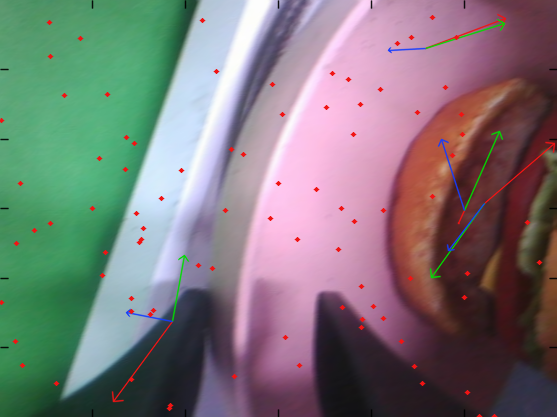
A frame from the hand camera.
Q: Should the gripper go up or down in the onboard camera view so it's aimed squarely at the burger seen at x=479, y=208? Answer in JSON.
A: {"result": "up"}
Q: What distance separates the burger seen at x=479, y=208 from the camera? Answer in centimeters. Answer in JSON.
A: {"result_cm": 15.6}
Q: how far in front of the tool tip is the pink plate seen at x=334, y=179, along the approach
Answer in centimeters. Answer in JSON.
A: {"result_cm": 4.9}
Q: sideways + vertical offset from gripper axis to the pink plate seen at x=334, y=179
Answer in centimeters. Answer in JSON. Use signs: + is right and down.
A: {"right_cm": 2.3, "down_cm": -2.2}
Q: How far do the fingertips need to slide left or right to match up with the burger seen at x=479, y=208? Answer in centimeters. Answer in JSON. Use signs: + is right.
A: {"right_cm": 6.9}
